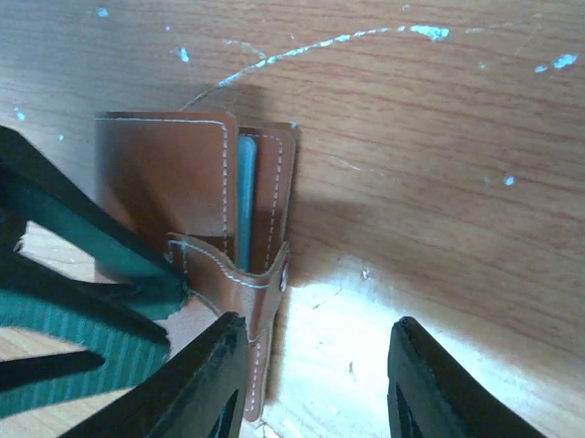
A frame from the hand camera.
The gripper-frame move from the fingertips to the card holder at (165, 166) is 0.052 m left, 0.024 m up and 0.047 m forward.
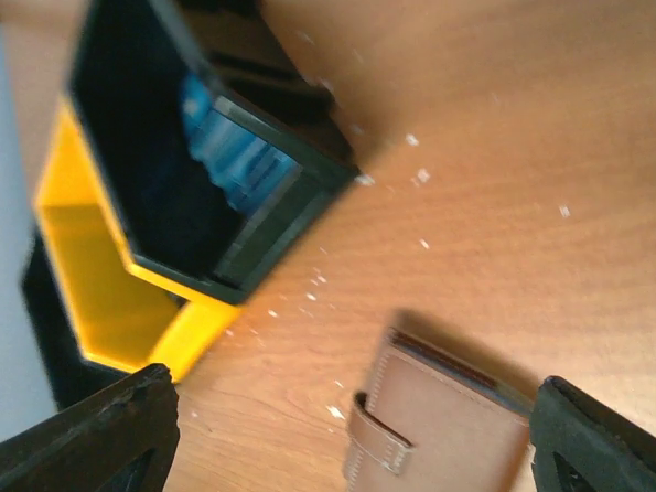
The gripper-frame move from the fingertips to the brown card holder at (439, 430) is 0.037 m right, 0.091 m down and 0.062 m forward.
